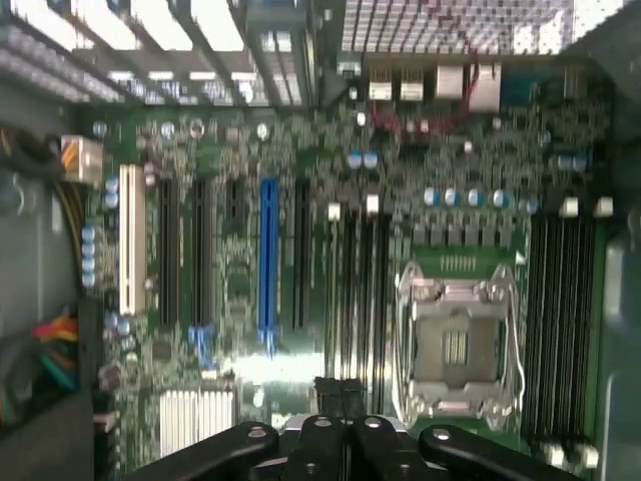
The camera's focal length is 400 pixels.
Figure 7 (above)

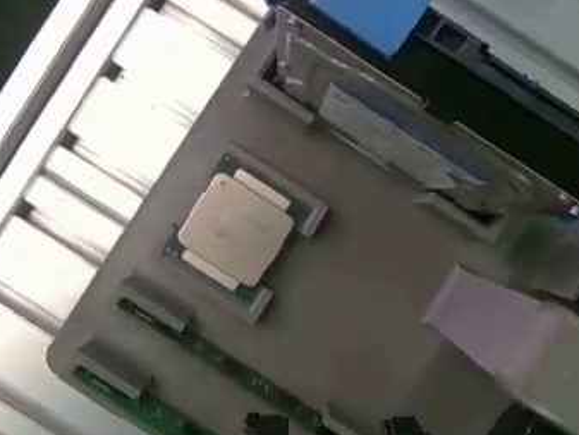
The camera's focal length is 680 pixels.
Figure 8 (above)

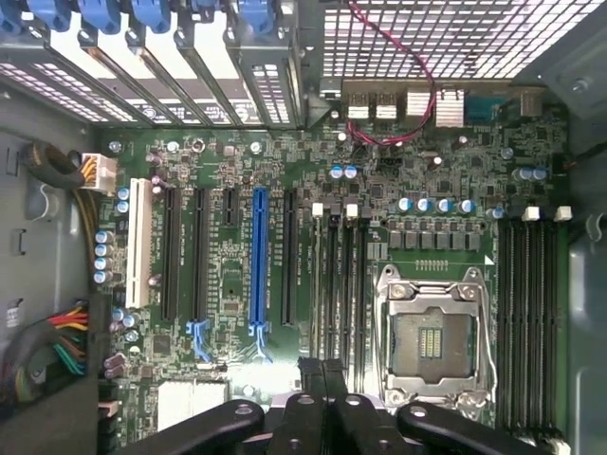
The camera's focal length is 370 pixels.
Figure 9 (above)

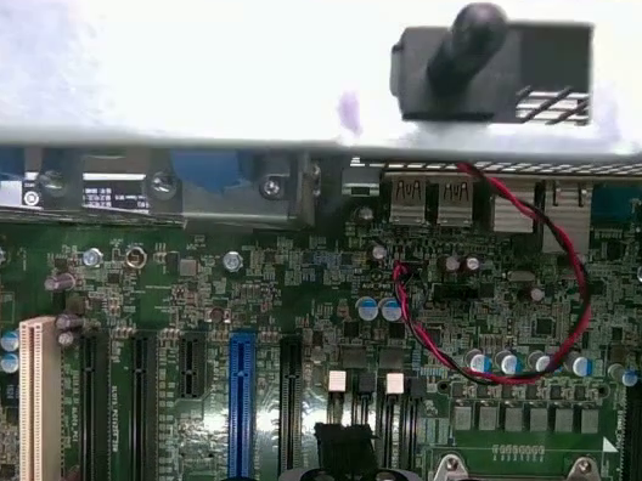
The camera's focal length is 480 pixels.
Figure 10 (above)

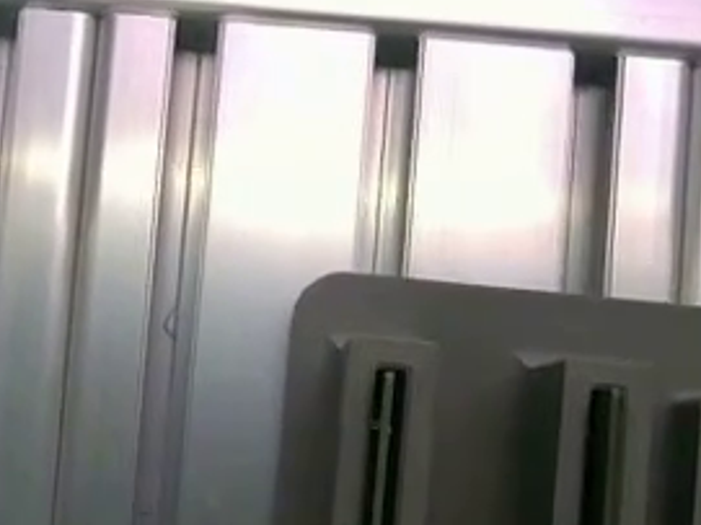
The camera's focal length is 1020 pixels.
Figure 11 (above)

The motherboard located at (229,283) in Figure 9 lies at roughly 256 mm from the camera.
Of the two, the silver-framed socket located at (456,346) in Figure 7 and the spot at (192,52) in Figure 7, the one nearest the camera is the spot at (192,52) in Figure 7.
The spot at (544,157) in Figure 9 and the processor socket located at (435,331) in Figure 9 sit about 139 mm from each other.
